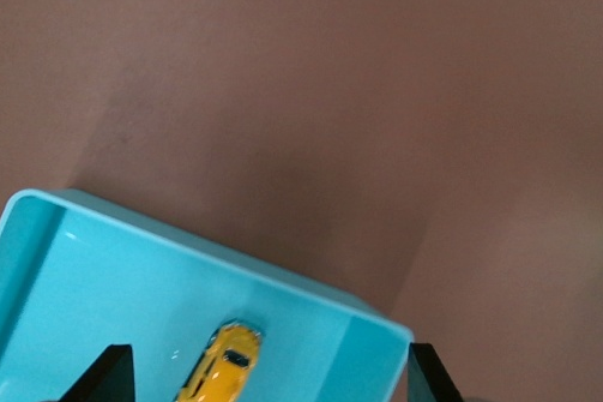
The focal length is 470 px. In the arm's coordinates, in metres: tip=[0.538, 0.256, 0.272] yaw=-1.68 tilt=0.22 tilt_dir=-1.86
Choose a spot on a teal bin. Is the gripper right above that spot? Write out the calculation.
Teal bin: at (35, 244)
Where the gripper would land: (224, 207)
Offset right in the image ≈ -0.156 m
Offset up in the image ≈ -0.016 m
Image right, in the arm's axes = (cos(yaw), sin(yaw)) = (cos(-1.68), sin(-1.68)) = (-0.109, -0.994)
Image up, in the arm's axes = (-sin(yaw), cos(yaw)) = (0.994, -0.109)
Move = offset right × image right + offset up × image up = -0.156 × (-0.109, -0.994) + (-0.016) × (0.994, -0.109) = (0.001, 0.157) m
Target = tip + move = (0.538, 0.256) + (0.001, 0.157) = (0.539, 0.413) m
Length of the move = √(0.001² + 0.157²) = 0.157 m
Lined up (within 0.02 m)? 0.157 ≥ 0.02, so no
